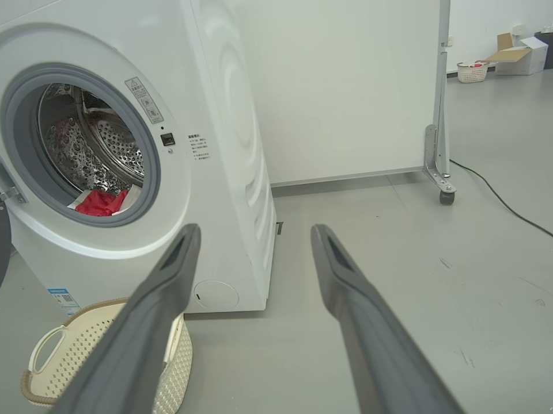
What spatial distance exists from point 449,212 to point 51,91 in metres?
1.097

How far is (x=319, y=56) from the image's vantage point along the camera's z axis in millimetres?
877

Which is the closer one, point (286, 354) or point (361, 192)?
point (286, 354)

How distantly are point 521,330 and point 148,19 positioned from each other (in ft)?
2.675

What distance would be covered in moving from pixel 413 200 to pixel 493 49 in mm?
2322

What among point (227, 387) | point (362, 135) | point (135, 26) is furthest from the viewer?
point (362, 135)

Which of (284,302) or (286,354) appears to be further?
(284,302)

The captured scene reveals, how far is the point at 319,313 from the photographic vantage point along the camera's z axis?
651 mm

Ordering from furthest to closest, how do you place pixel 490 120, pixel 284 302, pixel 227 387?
pixel 490 120 > pixel 284 302 > pixel 227 387

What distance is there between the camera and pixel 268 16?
82.3 cm

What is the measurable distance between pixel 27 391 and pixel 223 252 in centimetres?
39.7

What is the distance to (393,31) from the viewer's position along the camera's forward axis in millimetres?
832

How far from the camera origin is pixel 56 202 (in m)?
0.540

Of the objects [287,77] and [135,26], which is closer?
[135,26]

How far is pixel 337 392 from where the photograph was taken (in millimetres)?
500

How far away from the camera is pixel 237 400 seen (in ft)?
1.650

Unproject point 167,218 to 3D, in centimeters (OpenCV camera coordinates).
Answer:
(-21.7, 2.4, 54.7)

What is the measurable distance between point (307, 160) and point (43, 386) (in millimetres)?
958

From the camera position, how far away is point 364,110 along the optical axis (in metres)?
0.964

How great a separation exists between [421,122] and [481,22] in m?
2.174

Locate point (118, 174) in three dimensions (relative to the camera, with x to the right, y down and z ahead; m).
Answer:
(-0.415, -0.086, 0.704)

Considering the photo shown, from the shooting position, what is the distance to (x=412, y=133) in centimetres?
100.0

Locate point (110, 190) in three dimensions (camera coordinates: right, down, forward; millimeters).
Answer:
(-409, -41, 660)
